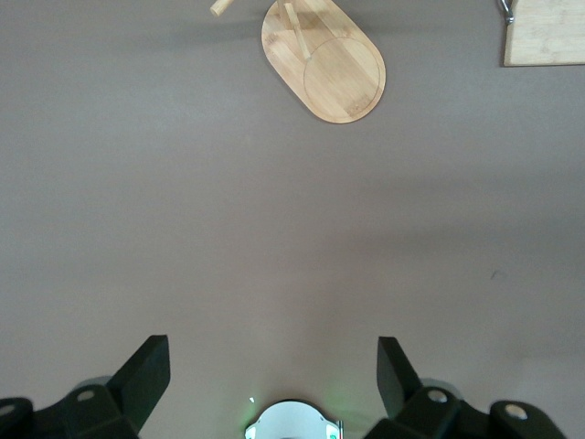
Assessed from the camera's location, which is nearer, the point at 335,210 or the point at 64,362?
the point at 335,210

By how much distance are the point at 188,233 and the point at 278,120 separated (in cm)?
25.2

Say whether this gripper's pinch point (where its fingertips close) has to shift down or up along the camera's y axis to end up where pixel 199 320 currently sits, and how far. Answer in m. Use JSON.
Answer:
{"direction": "down", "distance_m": 0.122}

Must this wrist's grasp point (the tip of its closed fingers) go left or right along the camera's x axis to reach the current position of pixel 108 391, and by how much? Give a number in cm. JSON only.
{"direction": "left", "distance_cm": 5.0}

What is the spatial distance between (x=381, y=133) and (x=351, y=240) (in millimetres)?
190

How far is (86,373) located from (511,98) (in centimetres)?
92.6

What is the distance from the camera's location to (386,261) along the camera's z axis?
63.3cm

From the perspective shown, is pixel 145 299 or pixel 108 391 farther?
pixel 145 299

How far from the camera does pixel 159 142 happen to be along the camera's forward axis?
59.4 cm

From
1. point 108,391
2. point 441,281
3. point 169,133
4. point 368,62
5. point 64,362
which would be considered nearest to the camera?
point 108,391

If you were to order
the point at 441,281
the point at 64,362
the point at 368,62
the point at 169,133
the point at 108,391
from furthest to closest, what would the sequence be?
the point at 64,362 → the point at 441,281 → the point at 169,133 → the point at 368,62 → the point at 108,391

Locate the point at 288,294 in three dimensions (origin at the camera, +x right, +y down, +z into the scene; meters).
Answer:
(-0.013, 0.132, 0.653)

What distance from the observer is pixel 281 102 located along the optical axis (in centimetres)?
57.5

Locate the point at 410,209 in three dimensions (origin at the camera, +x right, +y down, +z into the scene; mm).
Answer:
(199, -23, 611)

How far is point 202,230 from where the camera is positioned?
0.628 meters

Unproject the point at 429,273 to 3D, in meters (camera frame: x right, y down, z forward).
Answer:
(0.241, 0.089, 0.636)

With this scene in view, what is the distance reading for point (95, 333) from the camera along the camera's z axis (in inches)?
26.82

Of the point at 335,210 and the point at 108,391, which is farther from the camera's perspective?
the point at 335,210

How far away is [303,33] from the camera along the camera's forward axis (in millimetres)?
542

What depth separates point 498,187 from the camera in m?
0.598

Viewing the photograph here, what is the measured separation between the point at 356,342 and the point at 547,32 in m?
0.595

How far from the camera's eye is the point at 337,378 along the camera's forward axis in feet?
2.271

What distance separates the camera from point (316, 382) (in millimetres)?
696

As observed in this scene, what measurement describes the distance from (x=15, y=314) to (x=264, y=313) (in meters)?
0.480

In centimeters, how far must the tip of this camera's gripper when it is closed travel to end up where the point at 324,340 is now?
53.8

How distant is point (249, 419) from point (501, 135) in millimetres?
710

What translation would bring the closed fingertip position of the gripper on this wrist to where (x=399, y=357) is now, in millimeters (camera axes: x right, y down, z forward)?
(48, -14, -36)
